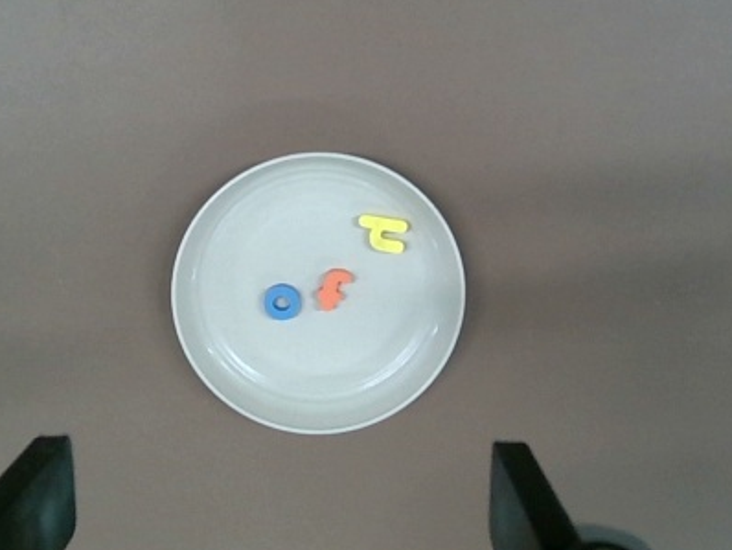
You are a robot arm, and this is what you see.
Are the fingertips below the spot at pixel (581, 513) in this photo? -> no
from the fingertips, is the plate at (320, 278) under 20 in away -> yes
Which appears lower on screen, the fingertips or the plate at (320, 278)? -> the fingertips
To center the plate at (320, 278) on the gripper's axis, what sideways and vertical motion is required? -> 0.1 in right and 1.4 in down
